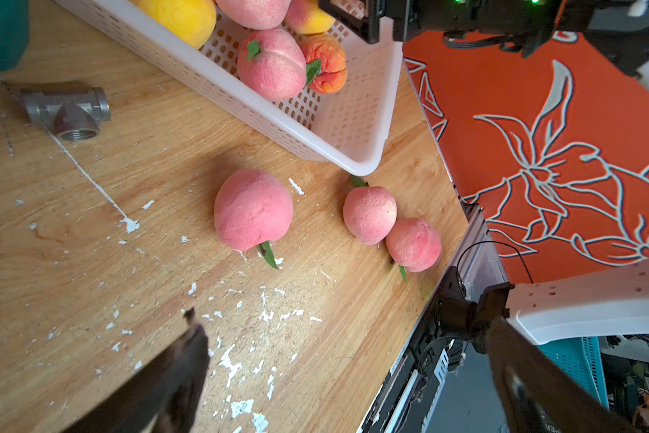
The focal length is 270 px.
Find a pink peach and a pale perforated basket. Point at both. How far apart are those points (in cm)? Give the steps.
Pink peach: pixel (413, 244), depth ≈ 39.2 cm
Pale perforated basket: pixel (333, 127), depth ≈ 36.6 cm
Difference in the image plane ≈ 19.3 cm
Depth difference = 39.2 - 36.6 = 2.6 cm
Total distance = √(difference in the image plane² + depth difference²) = √(19.3² + 2.6²) = 19.5 cm
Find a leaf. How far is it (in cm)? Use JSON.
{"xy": [264, 247], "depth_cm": 26.7}
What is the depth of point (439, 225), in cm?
56.0
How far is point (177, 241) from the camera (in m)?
0.255
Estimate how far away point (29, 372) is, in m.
0.186
